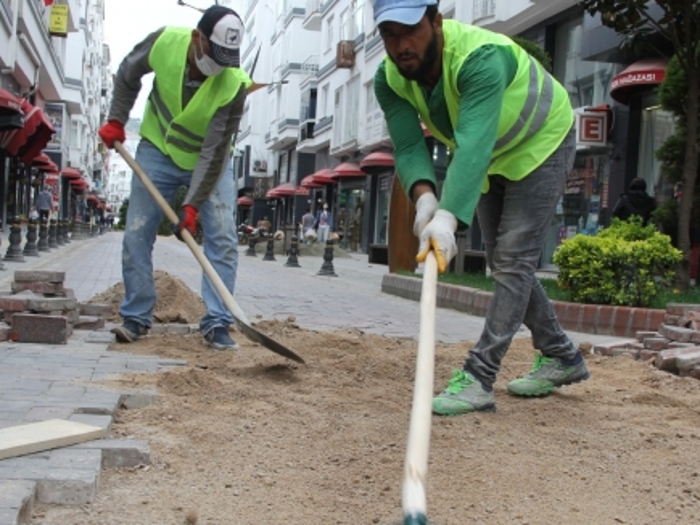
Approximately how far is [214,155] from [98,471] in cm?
263

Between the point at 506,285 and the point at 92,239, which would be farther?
the point at 92,239

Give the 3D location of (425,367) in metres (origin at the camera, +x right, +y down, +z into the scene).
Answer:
(0.18, 0.26, 2.15)

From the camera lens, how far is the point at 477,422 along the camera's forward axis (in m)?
3.16

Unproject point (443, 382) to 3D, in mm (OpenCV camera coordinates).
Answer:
(415, 532, 3947)

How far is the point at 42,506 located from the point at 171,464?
460 millimetres

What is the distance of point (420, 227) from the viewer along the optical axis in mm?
2954

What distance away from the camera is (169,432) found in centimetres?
283

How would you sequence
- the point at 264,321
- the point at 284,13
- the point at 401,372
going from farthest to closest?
the point at 284,13
the point at 264,321
the point at 401,372

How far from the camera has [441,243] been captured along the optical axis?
8.94ft

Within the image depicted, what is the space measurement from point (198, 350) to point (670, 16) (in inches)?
241

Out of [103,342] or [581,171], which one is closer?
[103,342]

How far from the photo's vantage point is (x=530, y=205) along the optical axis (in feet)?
11.2

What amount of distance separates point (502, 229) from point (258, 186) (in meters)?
54.0

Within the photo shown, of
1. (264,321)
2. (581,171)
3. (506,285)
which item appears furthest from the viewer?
(581,171)

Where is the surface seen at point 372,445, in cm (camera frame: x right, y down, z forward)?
(7, 57, 279)

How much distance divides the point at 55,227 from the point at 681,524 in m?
18.1

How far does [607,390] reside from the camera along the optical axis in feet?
13.4

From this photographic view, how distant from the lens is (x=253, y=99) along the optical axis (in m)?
61.1

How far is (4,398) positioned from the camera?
3.11 m

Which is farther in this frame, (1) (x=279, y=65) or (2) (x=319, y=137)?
(1) (x=279, y=65)

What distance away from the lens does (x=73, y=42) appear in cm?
4927

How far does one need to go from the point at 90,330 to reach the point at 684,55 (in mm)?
7013
